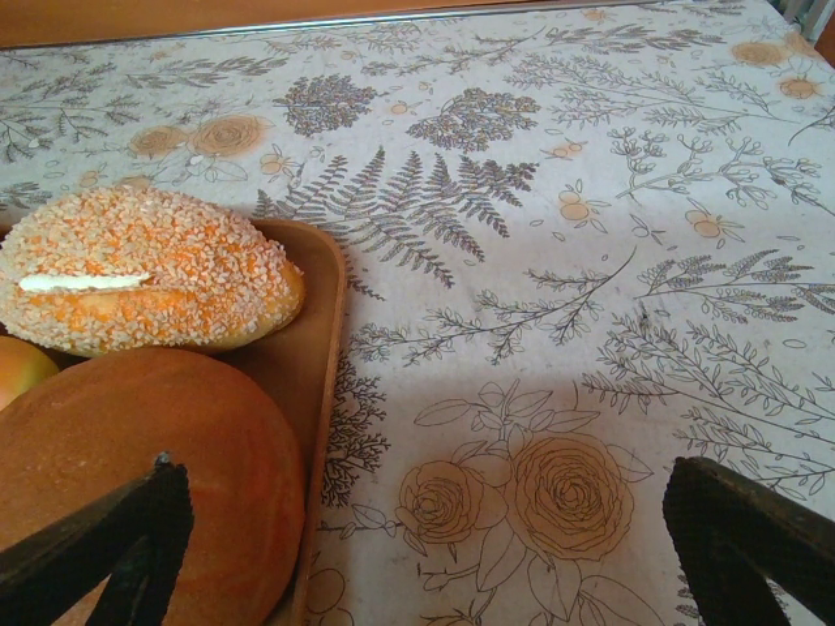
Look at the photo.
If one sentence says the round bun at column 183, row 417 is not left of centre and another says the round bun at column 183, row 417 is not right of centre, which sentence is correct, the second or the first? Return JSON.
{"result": "the second"}
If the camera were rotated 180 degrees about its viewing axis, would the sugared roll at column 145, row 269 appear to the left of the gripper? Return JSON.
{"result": "no"}
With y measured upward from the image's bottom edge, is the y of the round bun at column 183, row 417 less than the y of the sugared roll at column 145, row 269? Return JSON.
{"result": "yes"}
